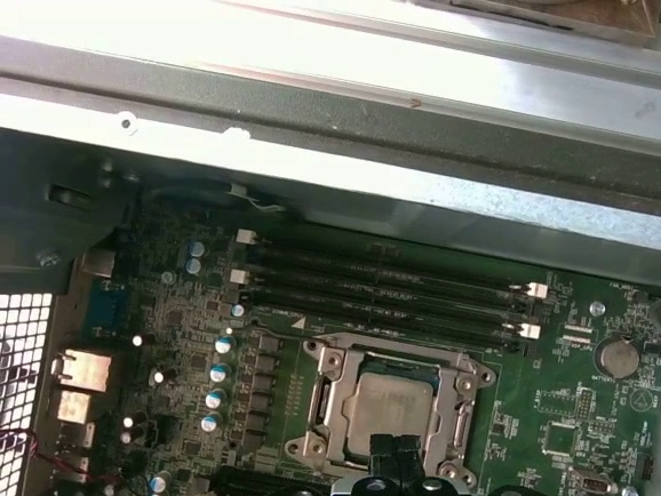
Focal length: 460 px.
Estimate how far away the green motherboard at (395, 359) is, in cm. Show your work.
Real span ≈ 28.2 cm
Endpoints: (127, 376), (658, 344)
Span in the image = √((658 − 127)² + (376 − 344)²) = 532 px
Distance from the camera = focal length × real span ÷ span in the image = 460 × 28.2 ÷ 532 = 24.4 cm
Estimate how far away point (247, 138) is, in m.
0.092
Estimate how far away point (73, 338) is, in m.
0.221
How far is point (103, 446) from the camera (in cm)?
23.3
